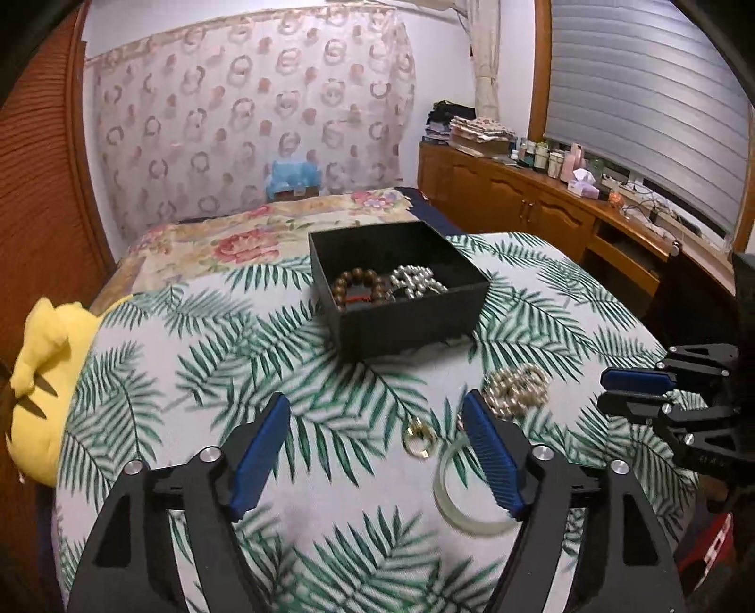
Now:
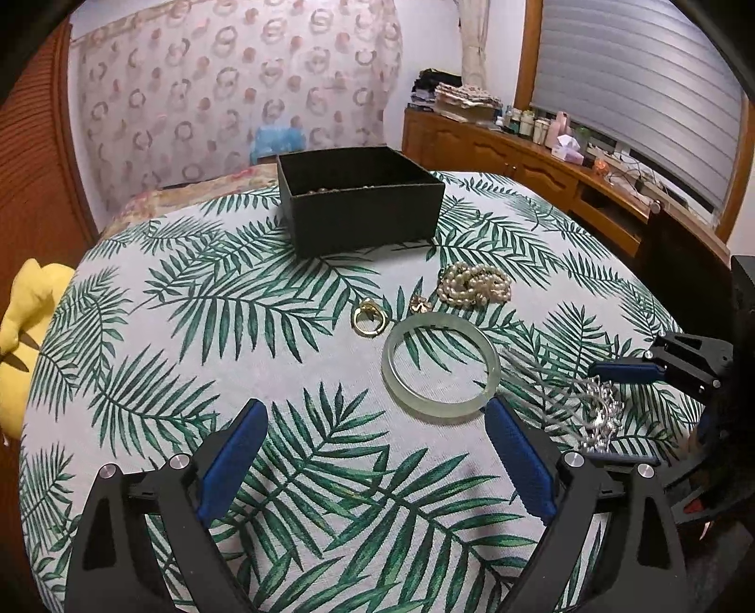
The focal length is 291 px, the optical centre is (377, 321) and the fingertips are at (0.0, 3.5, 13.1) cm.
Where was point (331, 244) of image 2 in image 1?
[375, 347]
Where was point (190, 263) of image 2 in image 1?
[224, 357]
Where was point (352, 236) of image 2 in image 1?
[396, 340]
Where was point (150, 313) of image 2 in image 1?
[188, 416]
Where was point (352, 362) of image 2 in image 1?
[406, 485]
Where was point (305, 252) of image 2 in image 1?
[348, 358]
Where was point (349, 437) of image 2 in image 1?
[407, 554]
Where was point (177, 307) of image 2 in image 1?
[218, 413]
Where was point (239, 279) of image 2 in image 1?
[281, 386]
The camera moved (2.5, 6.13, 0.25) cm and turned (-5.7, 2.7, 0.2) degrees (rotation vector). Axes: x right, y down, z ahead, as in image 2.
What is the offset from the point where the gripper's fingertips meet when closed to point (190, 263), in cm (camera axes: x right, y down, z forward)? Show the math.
Match in image 1: (224, 357)
Lens distortion: too large to triangulate
Depth by eye ≈ 21.9 cm
Right of the camera ≈ -16.8 cm
Down from the camera ≈ -5.2 cm
From the fingertips = (right, down, depth) − fingertips = (-16.8, -5.2, 21.9) − (0.0, 3.5, 13.1) = (-16.8, -8.7, 8.8) cm
Between the fingers? no
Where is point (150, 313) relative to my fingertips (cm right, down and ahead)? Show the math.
Match in image 1: (188, 416)
Lens distortion: too large to triangulate
Depth by eye ≈ 17.6 cm
Right of the camera ≈ -17.7 cm
Down from the camera ≈ -0.6 cm
From the fingertips = (right, down, depth) − fingertips = (-17.7, -0.6, 17.6) − (0.0, 3.5, 13.1) = (-17.7, -4.1, 4.5) cm
Between the fingers? no
